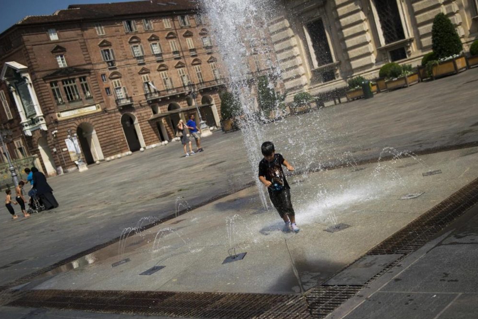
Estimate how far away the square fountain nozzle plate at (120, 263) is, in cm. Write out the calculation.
Opposite edges: (111, 266), (130, 259)
Real span ≈ 30.0 cm
Apparent span = sqrt((130 - 111)^2 + (266 - 259)^2) = 20 px
Focal length ≈ 510 px
Distance from the camera = focal length * real span / apparent span = 510 * 30.0 / 20 = 765.0 cm
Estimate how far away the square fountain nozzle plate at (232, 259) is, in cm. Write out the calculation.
Opposite edges: (223, 261), (246, 255)
Real span ≈ 29.0 cm
Apparent span = sqrt((246 - 223)^2 + (261 - 255)^2) = 24 px
Distance from the camera = focal length * real span / apparent span = 510 * 29.0 / 24 = 616.2 cm
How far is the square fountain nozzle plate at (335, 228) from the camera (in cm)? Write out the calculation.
Opposite edges: (325, 231), (348, 224)
Real span ≈ 30.8 cm
Apparent span = sqrt((348 - 325)^2 + (231 - 224)^2) = 24 px
Distance from the camera = focal length * real span / apparent span = 510 * 30.8 / 24 = 654.5 cm
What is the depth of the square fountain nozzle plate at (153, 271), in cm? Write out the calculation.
Opposite edges: (139, 274), (165, 266)
Real span ≈ 37.1 cm
Apparent span = sqrt((165 - 139)^2 + (274 - 266)^2) = 27 px
Distance from the camera = focal length * real span / apparent span = 510 * 37.1 / 27 = 700.8 cm
